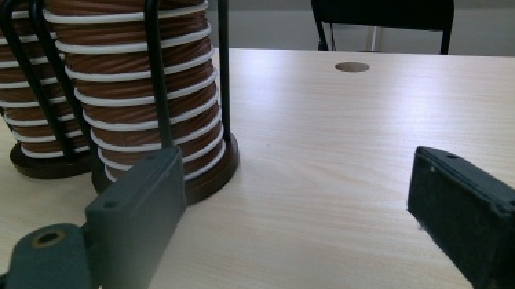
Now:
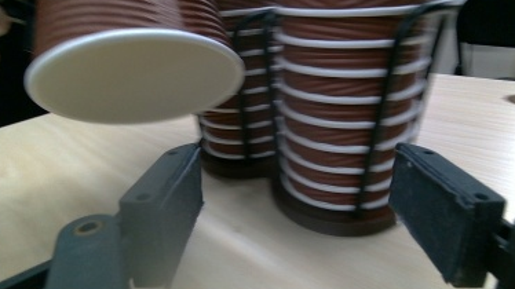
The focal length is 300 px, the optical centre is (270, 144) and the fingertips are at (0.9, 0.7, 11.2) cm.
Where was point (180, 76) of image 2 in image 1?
out of view
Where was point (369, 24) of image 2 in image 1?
out of view
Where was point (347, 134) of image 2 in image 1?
[137, 110]
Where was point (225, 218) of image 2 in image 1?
[38, 221]
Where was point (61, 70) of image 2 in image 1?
out of view
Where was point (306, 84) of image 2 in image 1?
[84, 65]
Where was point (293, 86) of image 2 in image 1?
[74, 68]
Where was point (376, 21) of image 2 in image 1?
out of view
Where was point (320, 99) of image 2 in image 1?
[100, 79]
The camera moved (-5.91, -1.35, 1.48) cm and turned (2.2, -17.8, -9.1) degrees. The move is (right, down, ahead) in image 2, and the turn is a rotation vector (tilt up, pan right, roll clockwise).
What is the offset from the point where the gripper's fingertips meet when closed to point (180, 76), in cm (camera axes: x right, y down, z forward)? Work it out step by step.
Same point in image 1: out of view, so can't triangulate
Estimated depth ≈ 13.5 cm
Right of the camera = (x − centre x) × depth / focal length = (180 − 270) × 13.5 / 300 = -4.0 cm
Down from the camera = (y − centre y) × depth / focal length = (76 − 144) × 13.5 / 300 = -3.1 cm
From the fingertips = (right, down, depth) − fingertips = (-4.0, -3.1, 13.5) − (0.9, 0.7, 11.2) = (-4.9, -3.8, 2.3) cm
Is that point where the fingertips would close? no
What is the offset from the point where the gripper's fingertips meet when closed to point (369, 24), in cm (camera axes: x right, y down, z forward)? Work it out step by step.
Same point in image 1: out of view, so can't triangulate
Estimated depth ≈ 14.1 cm
Right of the camera = (x − centre x) × depth / focal length = (369 − 270) × 14.1 / 300 = 4.7 cm
Down from the camera = (y − centre y) × depth / focal length = (24 − 144) × 14.1 / 300 = -5.6 cm
From the fingertips = (right, down, depth) − fingertips = (4.7, -5.6, 14.1) − (0.9, 0.7, 11.2) = (3.8, -6.3, 2.9) cm
Is that point where the fingertips would close? no
